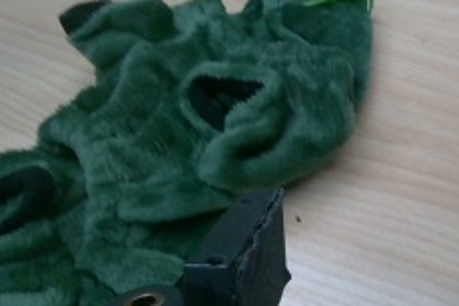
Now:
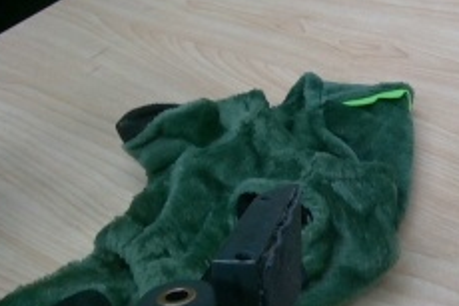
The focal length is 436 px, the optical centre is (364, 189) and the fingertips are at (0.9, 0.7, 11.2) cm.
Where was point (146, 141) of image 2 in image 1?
[92, 32]
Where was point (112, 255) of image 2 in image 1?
[56, 142]
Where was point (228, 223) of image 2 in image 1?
[180, 107]
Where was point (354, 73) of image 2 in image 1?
out of view
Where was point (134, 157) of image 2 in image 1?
[80, 50]
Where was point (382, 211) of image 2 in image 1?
[336, 85]
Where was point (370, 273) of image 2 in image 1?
[324, 142]
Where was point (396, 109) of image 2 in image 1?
[354, 7]
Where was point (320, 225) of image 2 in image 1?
[272, 92]
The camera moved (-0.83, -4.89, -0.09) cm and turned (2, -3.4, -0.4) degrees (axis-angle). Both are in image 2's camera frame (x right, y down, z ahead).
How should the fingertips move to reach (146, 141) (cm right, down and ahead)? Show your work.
Same point in image 1: (92, 32)
Lens distortion: small
Without the rotation = (92, 32) rotated by (-2, 3.4, 0.4) degrees = (131, 52)
Parallax in y = 52 − 141 = -89 px
Pixels from centre = 52 − 189 = -137 px
Depth = (focal length × move down − pixels from centre × move ahead) / parallax = (436 × (-4.89) − (-137) × (-0.09)) / (-89) = (-2132.04 − 12.33) / (-89) = -2144.37 / (-89) = 24.1 cm
Right of the camera = (x − centre x) × depth / focal length = (146 − 364) × 24.1 / 436 = -12.1 cm
Down from the camera = (y − centre y) × depth / focal length = (141 − 189) × 24.1 / 436 = -2.7 cm
Offset = (right, down, depth) − fingertips = (-12.1, -2.7, 24.1) − (0.9, 0.7, 11.2) = (-13.0, -3.4, 12.9) cm
Between the fingers? no
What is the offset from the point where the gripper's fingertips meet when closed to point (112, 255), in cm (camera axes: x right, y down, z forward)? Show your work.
Same point in image 1: (56, 142)
Lens distortion: small
Without the rotation = (56, 142) rotated by (-2, 3.4, 0.4) degrees = (94, 157)
Parallax in y = 157 − 255 = -98 px
Pixels from centre = 157 − 189 = -32 px
Depth = (focal length × move down − pixels from centre × move ahead) / parallax = (436 × (-4.89) − (-32) × (-0.09)) / (-98) = (-2132.04 − 2.88) / (-98) = -2134.92 / (-98) = 21.8 cm
Right of the camera ≈ -12.8 cm
Down from the camera ≈ 3.3 cm
Offset = (right, down, depth) − fingertips = (-12.8, 3.3, 21.8) − (0.9, 0.7, 11.2) = (-13.7, 2.6, 10.6) cm
Between the fingers? no
